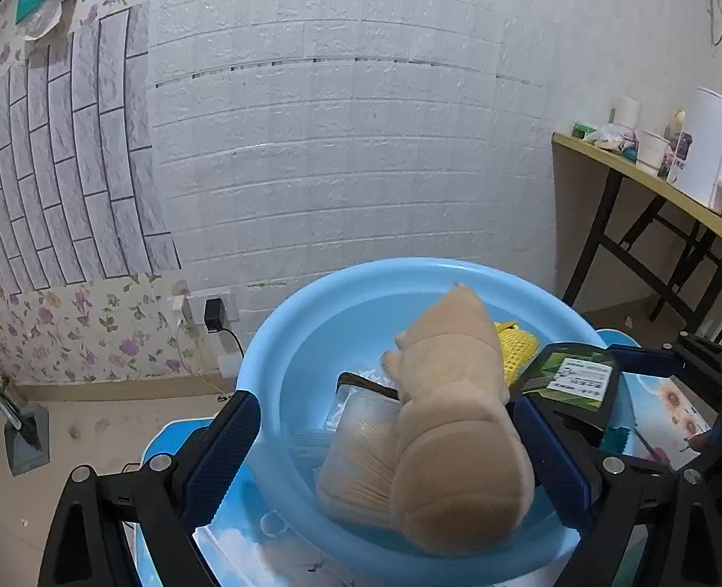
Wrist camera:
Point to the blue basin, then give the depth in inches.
277,350, 8.4 in

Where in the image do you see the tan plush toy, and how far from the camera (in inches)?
452,424, 4.1 in

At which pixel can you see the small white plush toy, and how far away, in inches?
I can't find the small white plush toy in this picture.

